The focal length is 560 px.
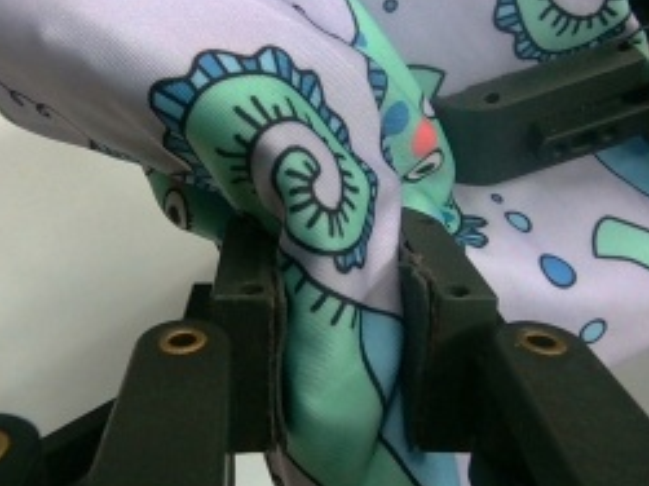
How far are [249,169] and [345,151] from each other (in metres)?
0.014

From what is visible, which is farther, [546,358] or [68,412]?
[68,412]

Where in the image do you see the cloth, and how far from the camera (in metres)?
[117,29], 0.067 metres

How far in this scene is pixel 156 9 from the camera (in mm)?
68

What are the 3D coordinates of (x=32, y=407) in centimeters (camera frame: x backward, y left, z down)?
(-23.8, 12.9, 7.3)

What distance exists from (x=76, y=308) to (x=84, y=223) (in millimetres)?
49

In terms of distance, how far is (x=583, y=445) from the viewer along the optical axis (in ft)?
0.177

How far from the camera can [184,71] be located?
69 mm

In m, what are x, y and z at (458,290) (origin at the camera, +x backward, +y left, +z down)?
(-0.077, -0.018, 0.006)

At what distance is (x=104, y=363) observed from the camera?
258mm

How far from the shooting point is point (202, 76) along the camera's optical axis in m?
0.070

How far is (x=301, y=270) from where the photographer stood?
79 millimetres

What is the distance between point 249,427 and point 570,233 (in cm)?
7.0

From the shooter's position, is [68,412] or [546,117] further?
[68,412]

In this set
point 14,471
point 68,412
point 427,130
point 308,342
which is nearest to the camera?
point 14,471

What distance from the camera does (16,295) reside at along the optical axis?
26.0 cm

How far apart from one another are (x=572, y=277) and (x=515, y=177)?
0.071ft

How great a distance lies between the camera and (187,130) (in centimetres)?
7.2
